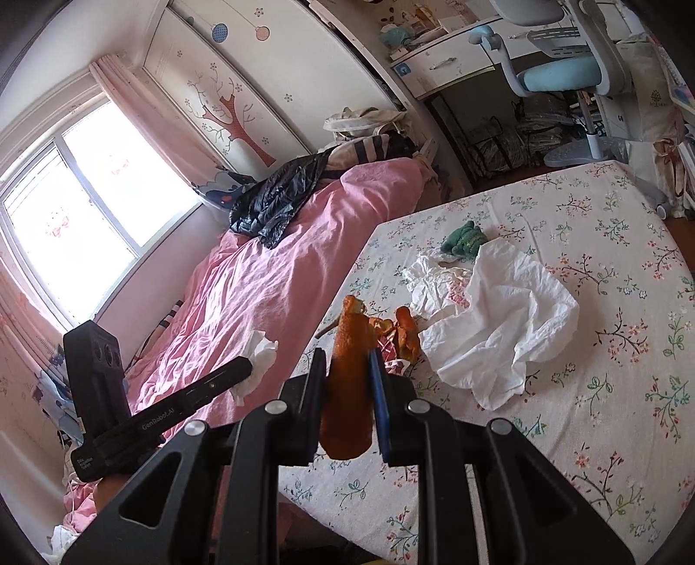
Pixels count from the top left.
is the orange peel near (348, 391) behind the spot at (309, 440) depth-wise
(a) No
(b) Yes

b

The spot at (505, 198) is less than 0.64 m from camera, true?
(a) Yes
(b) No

a

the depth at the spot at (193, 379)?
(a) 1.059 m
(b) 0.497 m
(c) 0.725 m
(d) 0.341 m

b

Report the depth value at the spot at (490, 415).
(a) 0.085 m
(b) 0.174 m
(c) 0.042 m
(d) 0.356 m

b

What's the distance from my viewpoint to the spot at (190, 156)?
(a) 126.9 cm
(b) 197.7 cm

a

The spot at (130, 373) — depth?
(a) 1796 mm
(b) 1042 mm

b

